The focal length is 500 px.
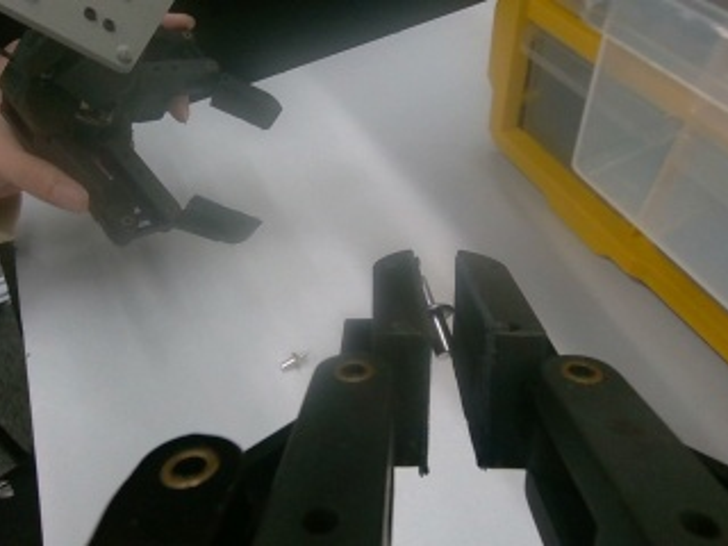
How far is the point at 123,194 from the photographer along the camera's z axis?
0.25 metres

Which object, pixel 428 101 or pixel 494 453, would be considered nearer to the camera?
pixel 494 453

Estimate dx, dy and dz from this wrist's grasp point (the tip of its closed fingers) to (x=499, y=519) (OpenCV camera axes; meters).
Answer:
(0.050, 0.113, 0.123)

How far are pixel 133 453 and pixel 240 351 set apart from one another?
77 millimetres

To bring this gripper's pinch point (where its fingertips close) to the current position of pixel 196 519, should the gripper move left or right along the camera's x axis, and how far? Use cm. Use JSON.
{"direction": "left", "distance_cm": 3.2}

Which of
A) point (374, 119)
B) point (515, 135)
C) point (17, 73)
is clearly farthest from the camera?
point (374, 119)

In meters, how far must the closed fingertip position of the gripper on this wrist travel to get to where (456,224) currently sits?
0.24

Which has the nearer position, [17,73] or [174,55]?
[17,73]

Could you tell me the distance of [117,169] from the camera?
0.25 meters

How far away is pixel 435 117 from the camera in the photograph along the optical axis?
16.18 inches

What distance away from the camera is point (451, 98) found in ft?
1.39

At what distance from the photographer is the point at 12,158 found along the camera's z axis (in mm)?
238

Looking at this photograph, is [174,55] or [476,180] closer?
[174,55]

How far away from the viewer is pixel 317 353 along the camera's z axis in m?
0.30

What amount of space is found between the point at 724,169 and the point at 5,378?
125.6 centimetres

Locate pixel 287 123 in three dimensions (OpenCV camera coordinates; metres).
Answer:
(-0.064, -0.127, 0.423)

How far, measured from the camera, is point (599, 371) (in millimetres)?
70

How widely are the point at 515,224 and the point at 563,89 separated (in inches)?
3.55

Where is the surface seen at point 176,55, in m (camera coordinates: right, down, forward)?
(-0.105, -0.122, 0.283)

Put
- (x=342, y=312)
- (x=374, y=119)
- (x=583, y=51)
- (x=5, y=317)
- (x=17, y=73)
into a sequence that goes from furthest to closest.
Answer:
(x=5, y=317), (x=374, y=119), (x=342, y=312), (x=583, y=51), (x=17, y=73)

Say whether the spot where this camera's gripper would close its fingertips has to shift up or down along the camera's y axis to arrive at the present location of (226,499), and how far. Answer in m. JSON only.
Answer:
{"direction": "down", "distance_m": 0.018}

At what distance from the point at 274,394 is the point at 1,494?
258 mm

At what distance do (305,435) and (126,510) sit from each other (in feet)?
0.07

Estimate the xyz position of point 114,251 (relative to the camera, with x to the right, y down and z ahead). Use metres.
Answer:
(-0.175, -0.015, 0.358)

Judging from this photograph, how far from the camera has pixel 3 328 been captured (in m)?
1.12

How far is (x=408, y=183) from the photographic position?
0.37 m
